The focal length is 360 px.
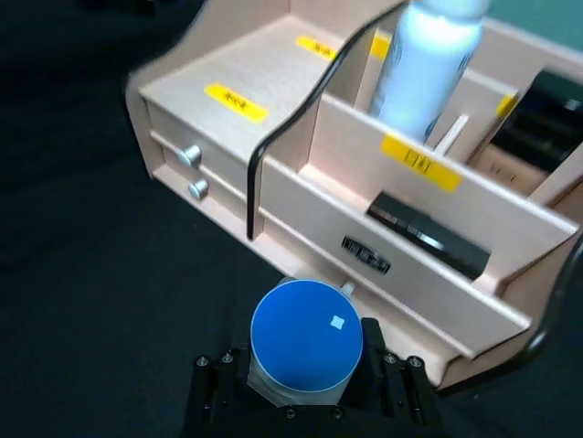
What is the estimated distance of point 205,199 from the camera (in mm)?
291

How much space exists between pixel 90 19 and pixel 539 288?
54.2 cm

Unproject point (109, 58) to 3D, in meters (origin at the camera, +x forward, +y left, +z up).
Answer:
(0.402, 0.206, 0.181)

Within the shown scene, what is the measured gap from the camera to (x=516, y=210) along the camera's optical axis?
0.192 m

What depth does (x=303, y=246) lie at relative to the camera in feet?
0.812

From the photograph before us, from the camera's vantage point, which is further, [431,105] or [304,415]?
[431,105]

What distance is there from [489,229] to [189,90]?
0.214 m

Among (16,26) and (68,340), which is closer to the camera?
(68,340)

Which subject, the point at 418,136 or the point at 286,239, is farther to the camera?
the point at 286,239

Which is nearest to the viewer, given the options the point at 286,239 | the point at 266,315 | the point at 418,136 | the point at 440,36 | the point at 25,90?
the point at 266,315

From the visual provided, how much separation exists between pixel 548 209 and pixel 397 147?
11.7 centimetres

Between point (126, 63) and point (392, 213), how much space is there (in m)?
0.347

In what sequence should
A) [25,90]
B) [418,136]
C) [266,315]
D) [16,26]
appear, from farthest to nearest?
[16,26]
[25,90]
[418,136]
[266,315]

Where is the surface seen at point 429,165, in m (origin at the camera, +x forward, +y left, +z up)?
(0.208, -0.079, 0.031)

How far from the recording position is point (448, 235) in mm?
223

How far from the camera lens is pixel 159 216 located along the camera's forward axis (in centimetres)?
28.2

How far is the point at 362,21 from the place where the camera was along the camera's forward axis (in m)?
0.295

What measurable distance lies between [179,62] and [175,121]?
0.168ft

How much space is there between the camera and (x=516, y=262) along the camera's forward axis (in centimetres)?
21.2

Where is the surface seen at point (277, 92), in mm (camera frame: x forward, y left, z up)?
(260, 10, 91)

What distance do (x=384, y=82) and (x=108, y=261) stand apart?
0.220 meters

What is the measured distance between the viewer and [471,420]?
0.220 m

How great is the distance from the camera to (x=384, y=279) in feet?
0.684
